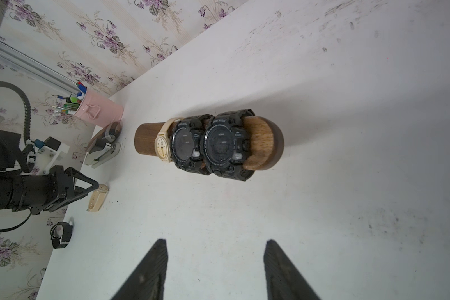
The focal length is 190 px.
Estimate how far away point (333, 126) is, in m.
0.219
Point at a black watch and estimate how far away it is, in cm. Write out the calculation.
Position in the image: (226, 139)
Edge pixels: (201, 145), (250, 145)
Span in the image = 250 - 201 = 49 px
True span ≈ 5.1 cm
Depth = focal length * true span / span in the image = 190 * 5.1 / 49 = 19.8 cm
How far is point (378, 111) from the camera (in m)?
0.198
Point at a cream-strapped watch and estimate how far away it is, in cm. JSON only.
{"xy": [162, 146], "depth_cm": 25.8}
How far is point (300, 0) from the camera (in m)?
0.320
